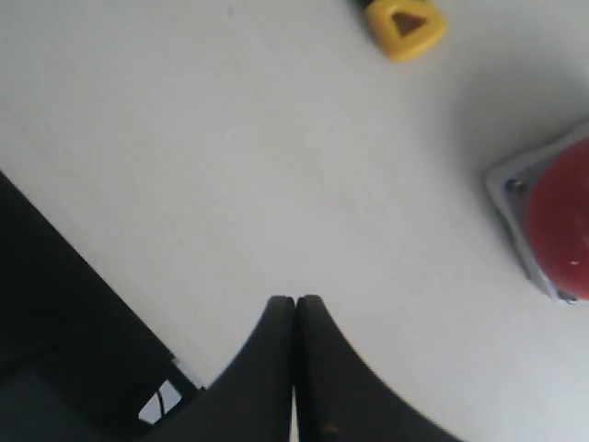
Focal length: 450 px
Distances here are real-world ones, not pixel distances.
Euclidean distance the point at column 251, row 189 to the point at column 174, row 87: 8 centimeters
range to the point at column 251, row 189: 29 centimeters
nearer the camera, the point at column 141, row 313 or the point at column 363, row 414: the point at column 363, row 414
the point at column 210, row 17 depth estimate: 28 centimeters
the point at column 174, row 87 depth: 28 centimeters
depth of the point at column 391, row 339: 30 centimeters
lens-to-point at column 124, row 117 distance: 29 centimeters
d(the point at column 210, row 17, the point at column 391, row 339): 23 centimeters
